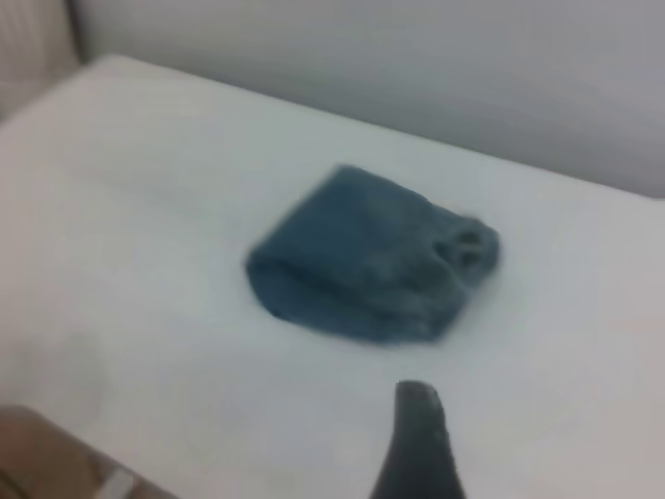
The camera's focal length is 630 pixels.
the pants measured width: 9.2 inches
